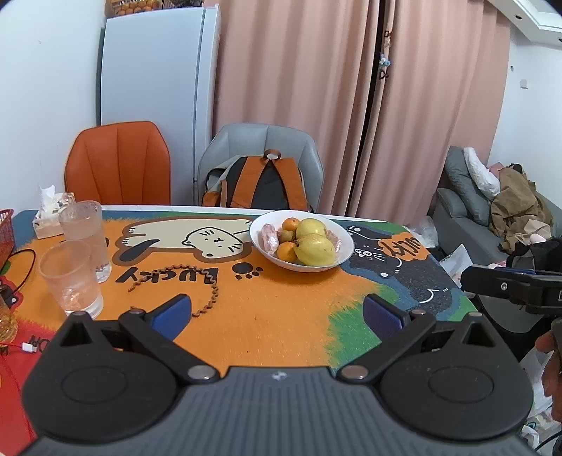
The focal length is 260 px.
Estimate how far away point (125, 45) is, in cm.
80.0
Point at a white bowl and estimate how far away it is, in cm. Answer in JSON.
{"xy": [276, 217], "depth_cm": 58.1}
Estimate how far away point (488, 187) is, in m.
1.601
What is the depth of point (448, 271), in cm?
154.9
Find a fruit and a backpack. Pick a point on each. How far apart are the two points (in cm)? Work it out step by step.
Fruit: pixel (315, 250), depth ≈ 43.7 cm
Backpack: pixel (248, 182), depth ≈ 89.1 cm
Offset in the image plane ≈ 26.2 cm
Depth offset = 89.1 − 43.7 = 45.4 cm
Straight-line distance = √(offset in the image plane² + depth offset²) = √(26.2² + 45.4²) = 52.4 cm
